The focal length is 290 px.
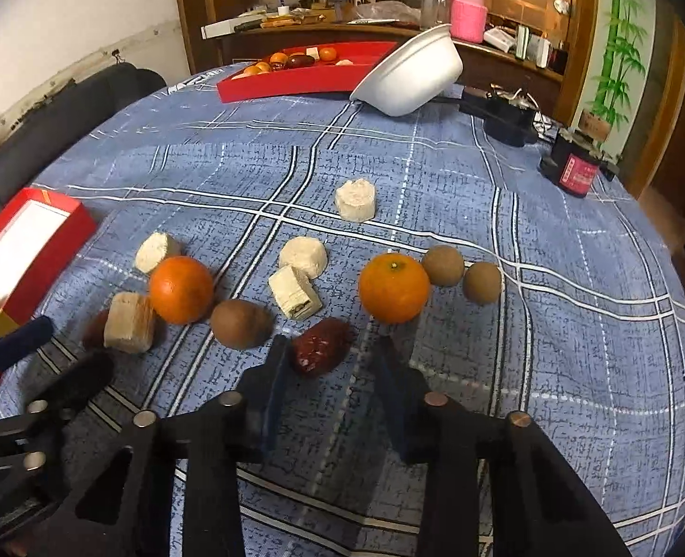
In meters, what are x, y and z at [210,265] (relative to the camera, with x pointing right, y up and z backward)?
(-0.076, 0.007, -0.155)

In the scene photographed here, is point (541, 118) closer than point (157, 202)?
No

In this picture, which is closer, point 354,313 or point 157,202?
point 354,313

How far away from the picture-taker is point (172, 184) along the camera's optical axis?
8.16 inches

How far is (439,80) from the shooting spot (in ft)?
0.711

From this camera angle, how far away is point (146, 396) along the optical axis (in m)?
0.107

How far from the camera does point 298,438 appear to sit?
0.336 ft

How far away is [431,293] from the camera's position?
14.5 cm

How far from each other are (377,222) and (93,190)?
29.9cm

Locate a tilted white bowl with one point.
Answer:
(410, 83)

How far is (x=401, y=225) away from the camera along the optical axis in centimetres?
17.7

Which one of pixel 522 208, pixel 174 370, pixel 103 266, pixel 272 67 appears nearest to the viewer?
pixel 174 370

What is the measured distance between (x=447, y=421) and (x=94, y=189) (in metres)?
0.357

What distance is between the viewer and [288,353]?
11.2 centimetres

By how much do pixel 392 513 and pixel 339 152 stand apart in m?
0.217

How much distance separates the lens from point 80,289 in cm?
14.1

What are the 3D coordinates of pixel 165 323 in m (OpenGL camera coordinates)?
(-0.094, -0.024, -0.132)

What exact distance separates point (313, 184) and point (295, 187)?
13 mm

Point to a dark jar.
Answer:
[570, 169]
